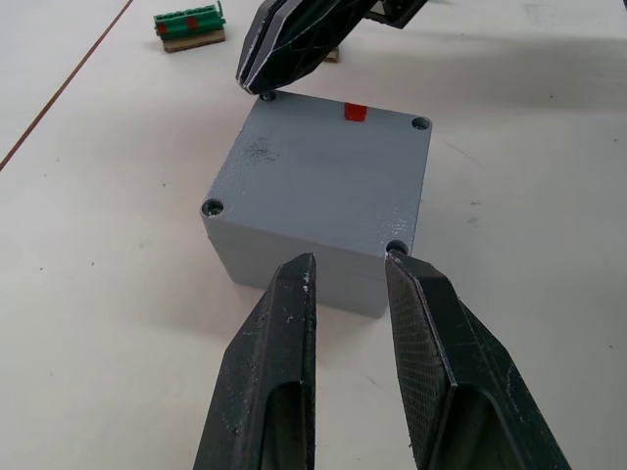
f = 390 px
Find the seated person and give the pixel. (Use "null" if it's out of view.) null
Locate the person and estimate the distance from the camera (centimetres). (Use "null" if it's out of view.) null
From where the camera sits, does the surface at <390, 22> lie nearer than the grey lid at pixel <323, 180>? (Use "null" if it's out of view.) no
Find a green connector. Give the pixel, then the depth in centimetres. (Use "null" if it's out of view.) <188, 23>, 25.9cm
